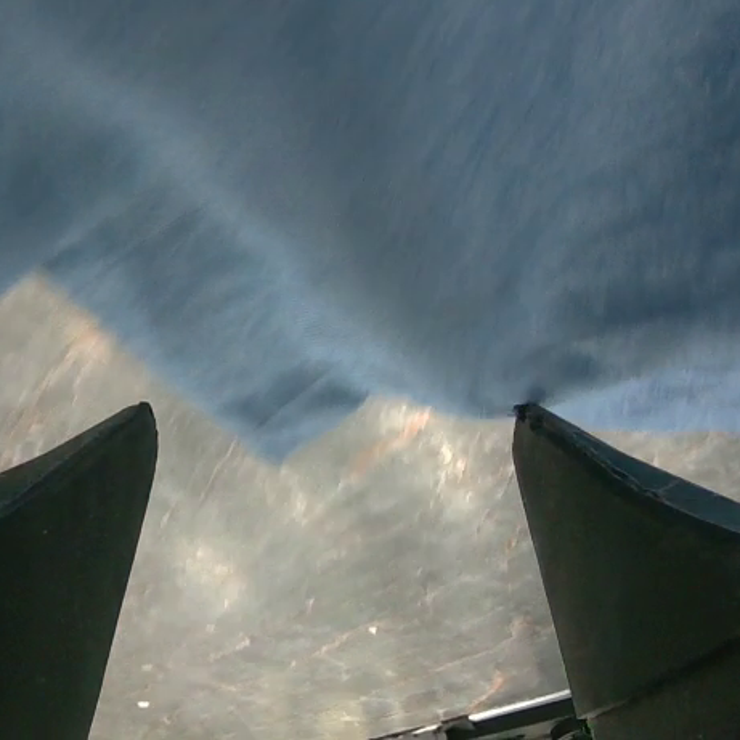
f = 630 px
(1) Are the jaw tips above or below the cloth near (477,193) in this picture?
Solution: Below
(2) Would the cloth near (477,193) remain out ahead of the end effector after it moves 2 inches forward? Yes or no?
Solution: No
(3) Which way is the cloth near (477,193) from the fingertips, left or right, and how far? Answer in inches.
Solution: 1.3 inches right
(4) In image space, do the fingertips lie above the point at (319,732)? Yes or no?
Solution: Yes
